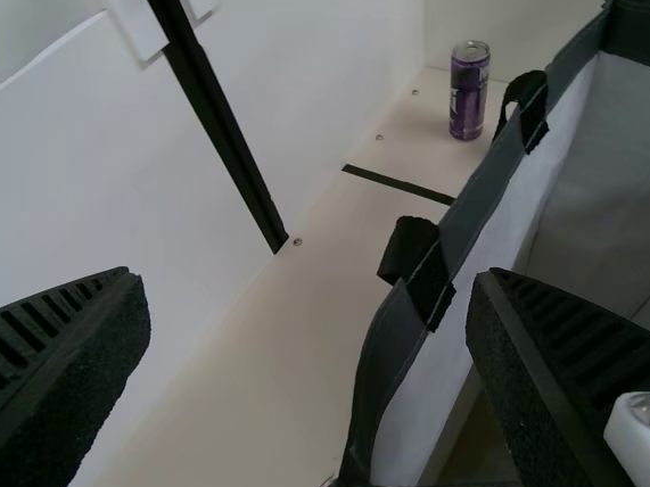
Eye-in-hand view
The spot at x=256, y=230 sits 0.633 m from the camera.
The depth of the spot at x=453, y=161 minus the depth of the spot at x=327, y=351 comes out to 0.132 m.
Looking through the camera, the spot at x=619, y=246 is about 0.345 m away.
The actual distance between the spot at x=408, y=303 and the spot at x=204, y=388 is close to 0.496 m.
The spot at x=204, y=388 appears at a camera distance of 0.596 m.
